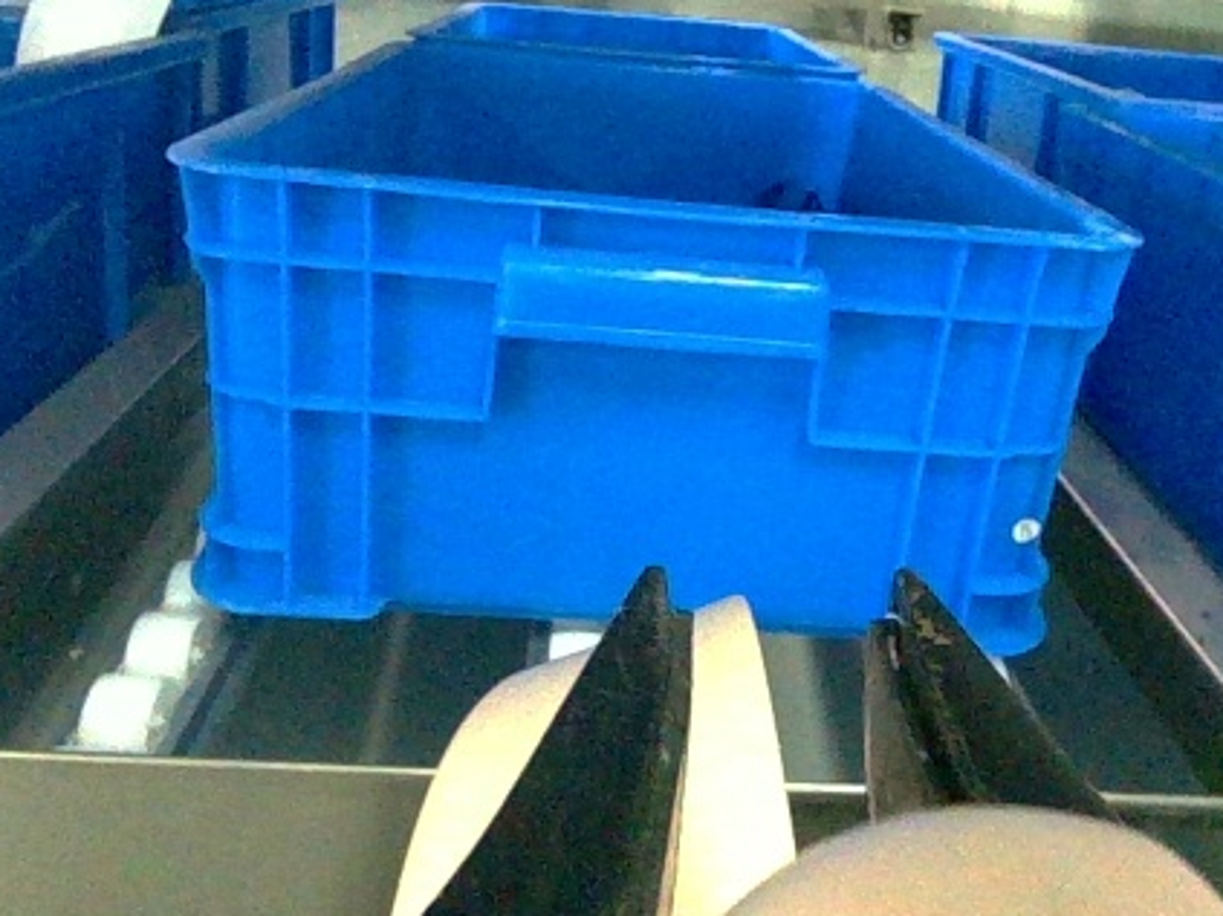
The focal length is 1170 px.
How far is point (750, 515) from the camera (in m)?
0.407
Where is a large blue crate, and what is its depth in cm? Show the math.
Position in the image: (571, 322)
Opposite edges: (209, 317), (1081, 364)
Size in the image = √((1081 - 209)² + (364 - 317)²) = 873 px
Actual size ≈ 28.9 cm
Depth = focal length × actual size / size in the image = 1170 × 28.9 / 873 = 38.7 cm
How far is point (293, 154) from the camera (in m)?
0.473
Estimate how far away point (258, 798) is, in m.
0.318
